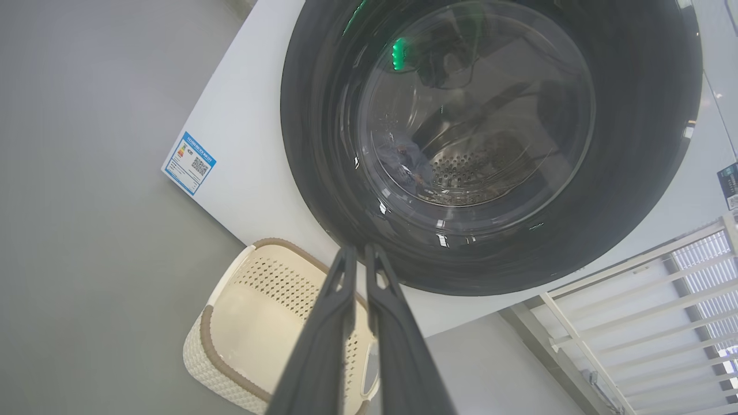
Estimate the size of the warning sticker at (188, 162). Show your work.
Actual span: about 6.9 cm
Edge pixels: (174, 152), (206, 176)
Span in pixels = sqrt((206 - 174)^2 + (176 - 152)^2) = 40 px
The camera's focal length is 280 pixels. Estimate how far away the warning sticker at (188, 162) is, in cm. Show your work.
Distance from the camera = focal length * actual span / span in pixels = 280 * 6.9 / 40 = 48.3 cm
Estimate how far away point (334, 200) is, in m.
0.41
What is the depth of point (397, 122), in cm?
38.8
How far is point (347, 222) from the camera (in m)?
0.42
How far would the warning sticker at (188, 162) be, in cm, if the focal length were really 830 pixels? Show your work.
Distance from the camera = focal length * actual span / span in pixels = 830 * 6.9 / 40 = 143.2 cm
